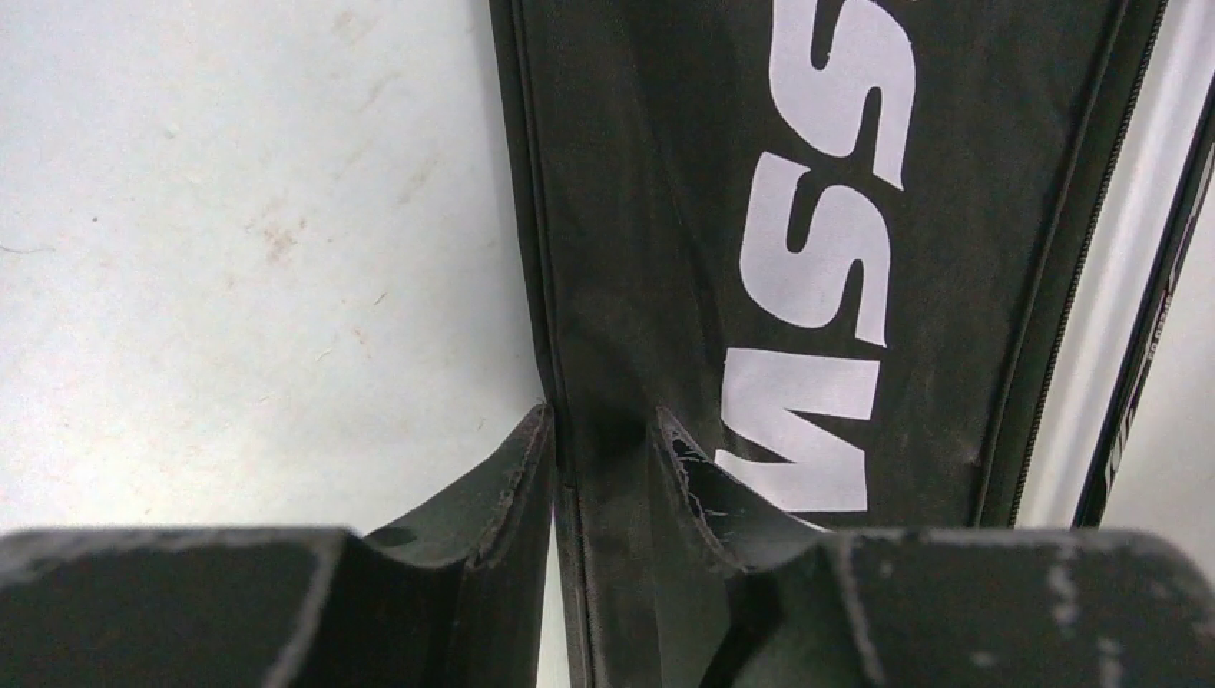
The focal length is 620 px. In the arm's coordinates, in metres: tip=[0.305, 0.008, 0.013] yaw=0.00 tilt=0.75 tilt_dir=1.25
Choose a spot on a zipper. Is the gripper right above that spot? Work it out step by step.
Zipper: at (1052, 361)
Going straight down, the gripper lands at: (601, 418)
Error right in the image ≈ 0.149 m
Error up in the image ≈ 0.004 m
Image right, in the arm's axes = (cos(yaw), sin(yaw)) = (cos(0.00), sin(0.00)) = (1.000, 0.000)
Image up, in the arm's axes = (-sin(yaw), cos(yaw)) = (0.000, 1.000)
Move = error right · image right + error up · image up = 0.149 · (1.000, 0.000) + 0.004 · (0.000, 1.000) = (0.149, 0.004) m
New position = tip + move = (0.305, 0.008) + (0.149, 0.004) = (0.454, 0.012) m
Distance to move = √(0.149² + 0.004²) = 0.149 m
Lined up (within 0.02 m)? 0.149 ≥ 0.02, so no
